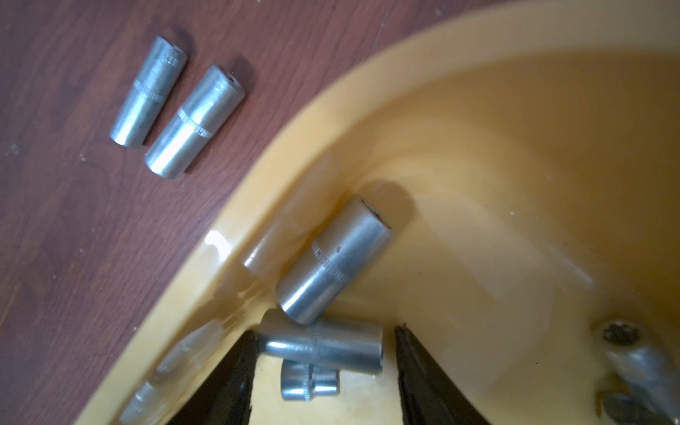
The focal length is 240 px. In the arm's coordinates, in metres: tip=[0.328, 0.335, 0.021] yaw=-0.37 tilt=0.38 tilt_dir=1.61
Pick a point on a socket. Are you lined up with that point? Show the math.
Socket: at (319, 350)
Where the gripper would land: (332, 345)
Error right in the image: about -0.004 m
Error up in the image: about 0.003 m
Image right, in the arm's axes = (cos(yaw), sin(yaw)) = (cos(-0.37), sin(-0.37)) = (0.932, -0.362)
Image up, in the arm's axes = (-sin(yaw), cos(yaw)) = (0.362, 0.932)
Move = error right * image right + error up * image up = -0.004 * (0.932, -0.362) + 0.003 * (0.362, 0.932) = (-0.003, 0.004) m
Target = tip + move = (0.328, 0.335) + (-0.003, 0.004) = (0.325, 0.339) m
Distance to move = sqrt((-0.003)^2 + 0.004^2) = 0.005 m
Lined up (within 0.02 m)? 0.005 < 0.02, so yes
